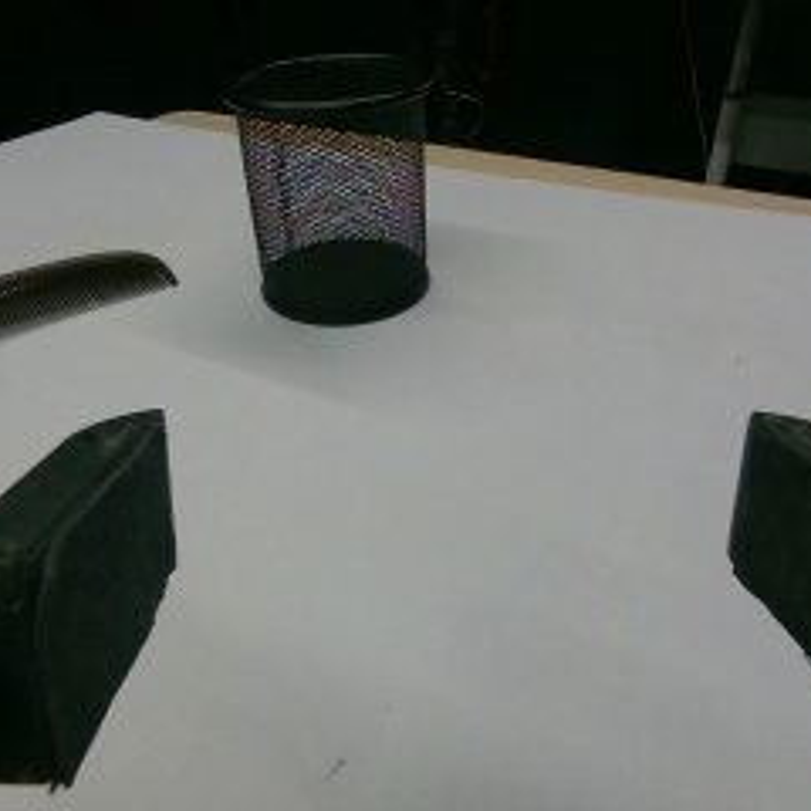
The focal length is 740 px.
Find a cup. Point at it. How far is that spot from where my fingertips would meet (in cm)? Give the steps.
Where the fingertips would meet: at (445, 460), depth ≈ 11.2 cm
Cup: at (326, 109), depth ≈ 27.4 cm
Forward = object depth - fingertip depth = 27.4 - 11.2 = 16.2 cm
Right of the fingertips ≈ -3.1 cm
Down from the fingertips ≈ -11.9 cm
Straight-line distance = √(forward² + right² + down²) = √(16.2² + (-3.1)² + (-11.9)²) = 20.3 cm
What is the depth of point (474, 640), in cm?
19.9
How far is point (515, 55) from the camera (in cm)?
194.7
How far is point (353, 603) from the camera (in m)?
0.211
